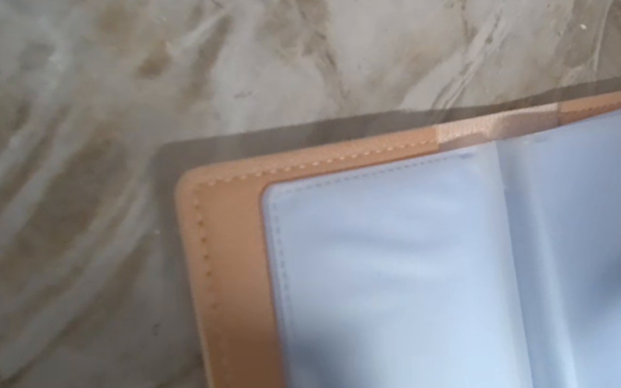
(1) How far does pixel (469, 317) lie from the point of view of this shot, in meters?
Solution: 0.130 m.
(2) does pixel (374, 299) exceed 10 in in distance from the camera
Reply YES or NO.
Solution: NO.
